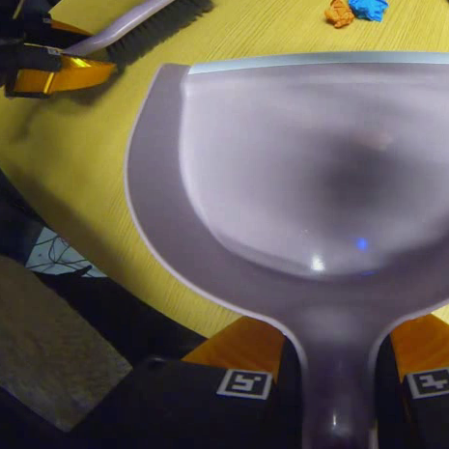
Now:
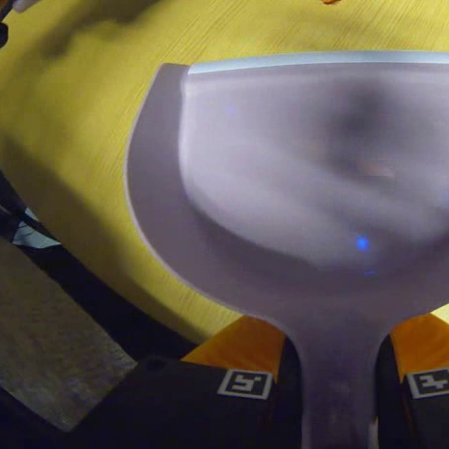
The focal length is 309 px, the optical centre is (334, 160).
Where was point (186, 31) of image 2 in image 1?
[213, 55]
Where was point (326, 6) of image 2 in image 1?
[338, 30]
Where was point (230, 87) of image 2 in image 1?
moved
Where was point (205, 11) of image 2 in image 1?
[228, 37]
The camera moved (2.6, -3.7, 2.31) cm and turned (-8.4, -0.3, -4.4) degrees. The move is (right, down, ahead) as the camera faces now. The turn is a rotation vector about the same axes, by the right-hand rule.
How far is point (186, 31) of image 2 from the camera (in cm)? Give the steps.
In image 1: (213, 55)
Lens distortion: too large to triangulate
Depth ≈ 24.7 cm
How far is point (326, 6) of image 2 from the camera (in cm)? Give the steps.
In image 1: (338, 30)
Lens distortion: too large to triangulate
Depth ≈ 25.2 cm
